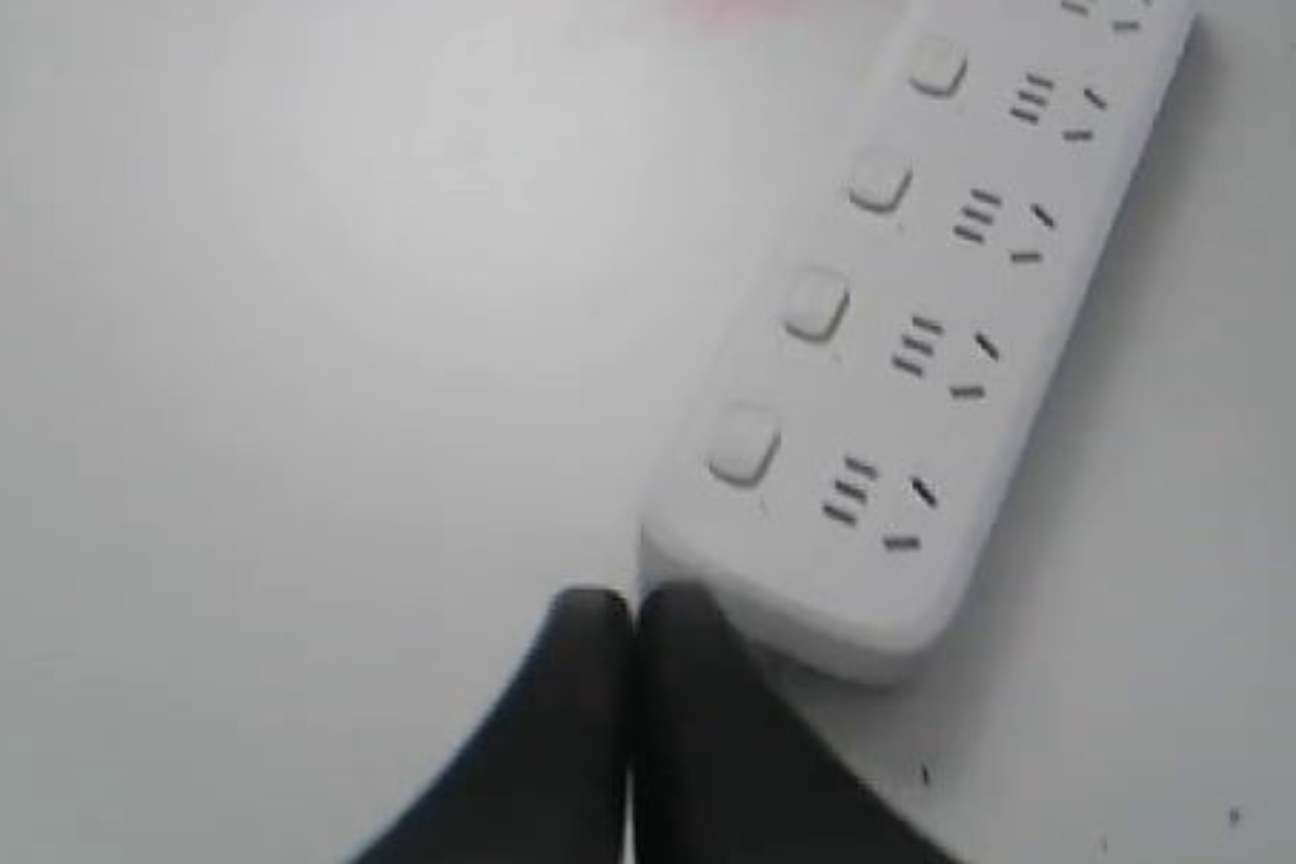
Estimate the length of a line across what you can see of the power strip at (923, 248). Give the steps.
True span: about 7.0 cm
Endpoints: (811, 192), (1072, 323)
Apparent span = sqrt((1072 - 811)^2 + (323 - 192)^2) = 292 px
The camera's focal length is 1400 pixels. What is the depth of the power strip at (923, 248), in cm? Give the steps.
Depth = focal length * true span / apparent span = 1400 * 7.0 / 292 = 33.6 cm
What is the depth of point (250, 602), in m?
0.33
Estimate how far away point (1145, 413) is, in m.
0.35
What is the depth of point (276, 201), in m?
0.38
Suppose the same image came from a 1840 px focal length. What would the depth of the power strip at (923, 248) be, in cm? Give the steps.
Depth = focal length * true span / apparent span = 1840 * 7.0 / 292 = 44.1 cm
